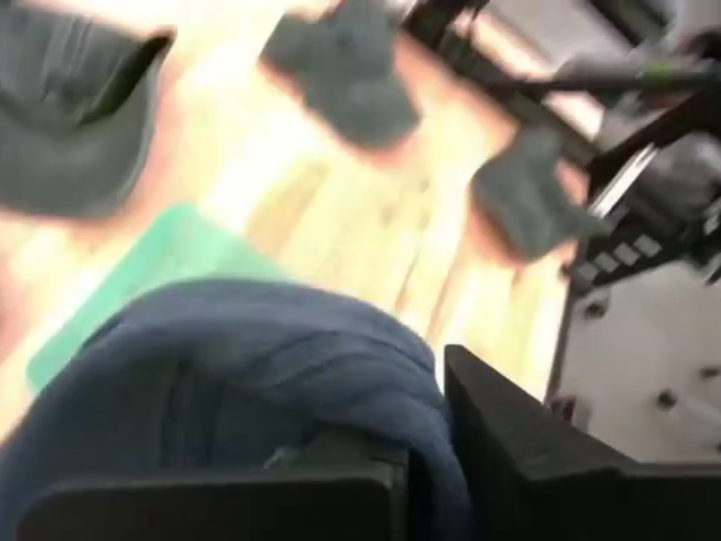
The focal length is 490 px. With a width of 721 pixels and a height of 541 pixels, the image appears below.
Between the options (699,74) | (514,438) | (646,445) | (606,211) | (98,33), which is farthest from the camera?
(646,445)

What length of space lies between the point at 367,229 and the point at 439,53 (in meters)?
0.345

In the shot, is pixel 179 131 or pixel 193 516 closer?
pixel 193 516

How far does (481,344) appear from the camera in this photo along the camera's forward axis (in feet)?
1.936

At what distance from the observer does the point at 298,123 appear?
1.916ft

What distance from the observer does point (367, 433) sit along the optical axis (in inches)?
2.62

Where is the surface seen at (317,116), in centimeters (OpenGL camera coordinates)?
(-5.2, 18.9, -60.2)

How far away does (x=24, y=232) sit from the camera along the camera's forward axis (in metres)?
0.422

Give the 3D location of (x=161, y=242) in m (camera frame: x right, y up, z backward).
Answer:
(-0.189, 0.026, -0.468)

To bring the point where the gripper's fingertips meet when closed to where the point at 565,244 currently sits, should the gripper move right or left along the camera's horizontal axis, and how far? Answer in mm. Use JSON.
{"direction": "right", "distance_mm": 295}

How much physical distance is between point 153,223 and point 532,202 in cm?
47.5

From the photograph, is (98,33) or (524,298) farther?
(524,298)

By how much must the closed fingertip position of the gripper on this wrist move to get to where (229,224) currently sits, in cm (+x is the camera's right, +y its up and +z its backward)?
(-14.8, 6.7, -39.6)

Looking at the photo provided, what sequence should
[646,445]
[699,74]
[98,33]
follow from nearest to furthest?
[98,33] < [699,74] < [646,445]

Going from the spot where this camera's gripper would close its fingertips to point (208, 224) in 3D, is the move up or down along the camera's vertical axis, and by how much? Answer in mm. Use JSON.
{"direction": "up", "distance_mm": 66}

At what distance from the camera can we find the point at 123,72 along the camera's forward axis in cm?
46.3

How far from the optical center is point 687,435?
1925mm

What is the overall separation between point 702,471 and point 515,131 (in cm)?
79.9

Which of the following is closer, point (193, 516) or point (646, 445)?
point (193, 516)

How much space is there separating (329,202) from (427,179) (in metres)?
0.153

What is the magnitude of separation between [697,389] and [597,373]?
0.616m

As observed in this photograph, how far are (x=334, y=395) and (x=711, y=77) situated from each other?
76.4cm

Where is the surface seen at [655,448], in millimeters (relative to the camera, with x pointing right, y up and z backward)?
(1144, -690, -1829)

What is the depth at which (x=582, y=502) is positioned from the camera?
1.71 inches

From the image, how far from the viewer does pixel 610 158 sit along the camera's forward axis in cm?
77.0

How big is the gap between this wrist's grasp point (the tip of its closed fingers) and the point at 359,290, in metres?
0.435

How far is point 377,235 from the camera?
58.0 cm
